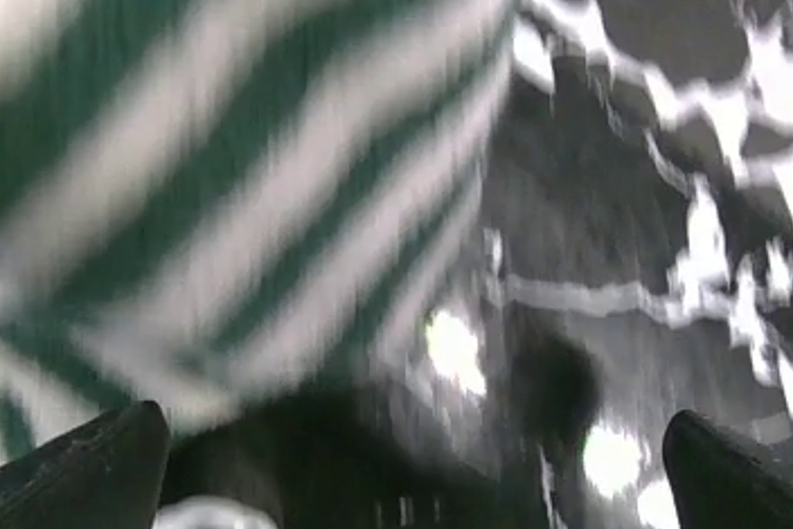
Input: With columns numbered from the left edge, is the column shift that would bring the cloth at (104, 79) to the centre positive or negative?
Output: Positive.
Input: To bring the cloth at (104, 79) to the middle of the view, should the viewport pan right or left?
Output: Left.
